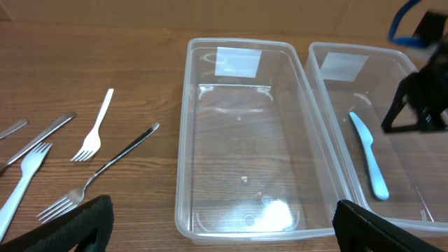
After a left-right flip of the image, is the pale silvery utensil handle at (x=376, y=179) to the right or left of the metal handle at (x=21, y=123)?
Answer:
Left
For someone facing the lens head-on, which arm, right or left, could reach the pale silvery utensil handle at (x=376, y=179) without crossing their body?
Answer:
Left
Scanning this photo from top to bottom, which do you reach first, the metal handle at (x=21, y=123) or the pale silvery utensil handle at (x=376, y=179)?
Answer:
The metal handle
